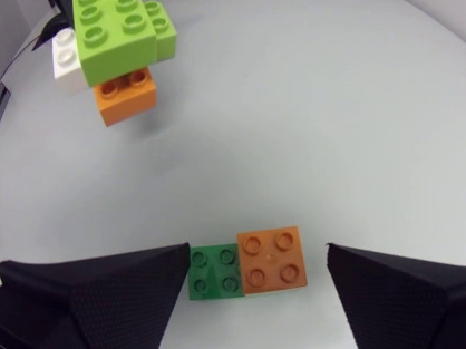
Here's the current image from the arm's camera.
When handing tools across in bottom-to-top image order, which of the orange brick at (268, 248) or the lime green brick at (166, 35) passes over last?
the lime green brick
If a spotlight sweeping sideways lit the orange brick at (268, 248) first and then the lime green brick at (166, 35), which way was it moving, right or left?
left
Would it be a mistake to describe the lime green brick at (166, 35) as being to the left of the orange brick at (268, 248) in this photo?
no
